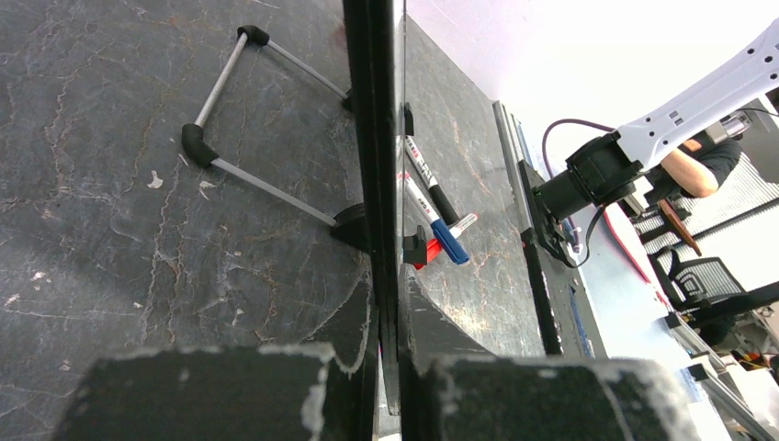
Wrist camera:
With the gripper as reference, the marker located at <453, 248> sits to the right.
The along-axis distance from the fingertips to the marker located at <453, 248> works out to 0.110 m.
